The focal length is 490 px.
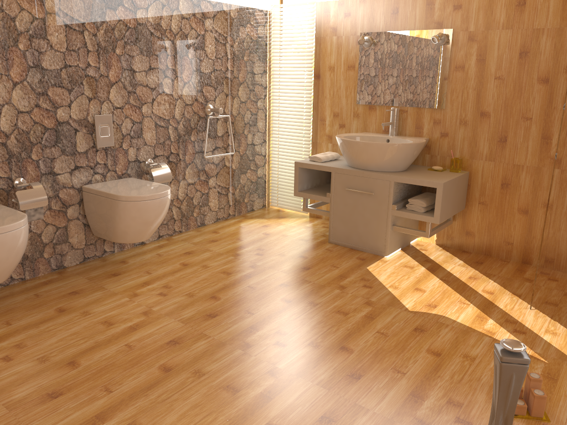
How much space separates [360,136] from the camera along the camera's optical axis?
11.9 ft

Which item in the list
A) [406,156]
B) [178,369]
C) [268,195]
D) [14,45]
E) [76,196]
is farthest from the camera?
[268,195]

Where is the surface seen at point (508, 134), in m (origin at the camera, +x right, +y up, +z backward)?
(1.46, 0.51, -3.19)

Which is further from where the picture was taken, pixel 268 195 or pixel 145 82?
pixel 268 195

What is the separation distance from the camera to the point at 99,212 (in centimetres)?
297

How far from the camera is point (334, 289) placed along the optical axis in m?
2.85

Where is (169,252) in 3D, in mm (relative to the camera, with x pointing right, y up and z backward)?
(-784, -277, -3383)

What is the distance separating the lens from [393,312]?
2577mm

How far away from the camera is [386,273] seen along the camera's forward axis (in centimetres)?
310

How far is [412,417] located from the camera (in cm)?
178

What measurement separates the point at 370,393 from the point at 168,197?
1681mm

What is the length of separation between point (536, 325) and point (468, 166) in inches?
50.5

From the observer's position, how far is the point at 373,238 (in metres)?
3.40

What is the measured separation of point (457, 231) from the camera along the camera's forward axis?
3532 millimetres

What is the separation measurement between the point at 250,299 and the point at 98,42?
1.78 metres

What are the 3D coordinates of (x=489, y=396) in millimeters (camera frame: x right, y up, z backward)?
(801, -715, -1907)

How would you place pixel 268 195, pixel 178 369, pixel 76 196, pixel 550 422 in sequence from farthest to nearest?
pixel 268 195, pixel 76 196, pixel 178 369, pixel 550 422

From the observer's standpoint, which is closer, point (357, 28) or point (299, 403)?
point (299, 403)

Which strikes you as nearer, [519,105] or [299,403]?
[299,403]

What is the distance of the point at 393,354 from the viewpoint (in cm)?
219

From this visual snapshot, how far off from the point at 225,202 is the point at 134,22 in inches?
61.2

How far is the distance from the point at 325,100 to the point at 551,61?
1.63 meters

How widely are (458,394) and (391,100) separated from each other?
2.31m
